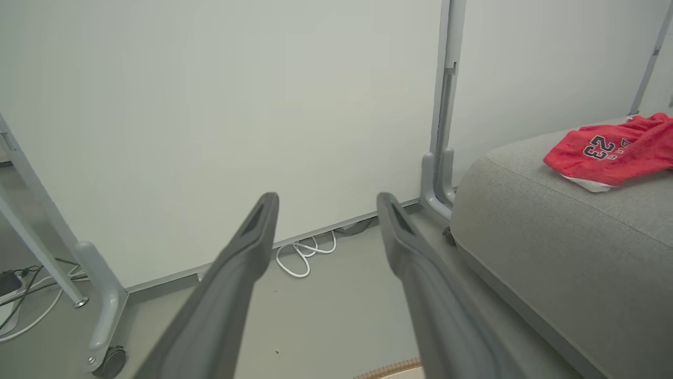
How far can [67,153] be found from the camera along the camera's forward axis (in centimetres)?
49.8

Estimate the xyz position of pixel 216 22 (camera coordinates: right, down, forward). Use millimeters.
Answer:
(-234, -311, 499)

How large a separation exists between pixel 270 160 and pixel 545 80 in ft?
3.171

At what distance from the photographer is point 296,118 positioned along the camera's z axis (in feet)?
2.081

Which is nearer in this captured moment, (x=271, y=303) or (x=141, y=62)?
(x=141, y=62)

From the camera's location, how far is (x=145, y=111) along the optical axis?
0.518 m

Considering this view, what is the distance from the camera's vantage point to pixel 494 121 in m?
0.871

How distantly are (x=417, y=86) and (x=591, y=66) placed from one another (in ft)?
2.565

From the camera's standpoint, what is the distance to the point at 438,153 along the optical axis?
852mm

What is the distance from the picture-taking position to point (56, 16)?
410 millimetres

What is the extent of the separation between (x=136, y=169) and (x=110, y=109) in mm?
131

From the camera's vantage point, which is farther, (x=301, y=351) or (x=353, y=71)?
(x=353, y=71)

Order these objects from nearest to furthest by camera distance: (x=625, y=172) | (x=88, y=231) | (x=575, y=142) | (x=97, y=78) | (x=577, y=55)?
(x=625, y=172) → (x=575, y=142) → (x=97, y=78) → (x=88, y=231) → (x=577, y=55)

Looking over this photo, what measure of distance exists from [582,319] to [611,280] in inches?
3.44

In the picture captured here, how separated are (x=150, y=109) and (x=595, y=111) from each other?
157.8 centimetres

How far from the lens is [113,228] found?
588 millimetres

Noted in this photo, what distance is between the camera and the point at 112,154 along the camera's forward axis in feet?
1.731

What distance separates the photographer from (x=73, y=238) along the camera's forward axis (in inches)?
22.23

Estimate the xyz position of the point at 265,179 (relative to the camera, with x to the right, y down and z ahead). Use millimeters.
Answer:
(-184, -3, 670)

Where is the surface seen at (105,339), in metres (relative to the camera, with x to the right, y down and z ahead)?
(-0.512, 0.353, 0.542)

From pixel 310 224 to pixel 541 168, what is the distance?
22.60 inches

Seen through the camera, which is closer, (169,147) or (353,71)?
(169,147)

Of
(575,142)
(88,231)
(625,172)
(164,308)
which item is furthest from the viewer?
(164,308)
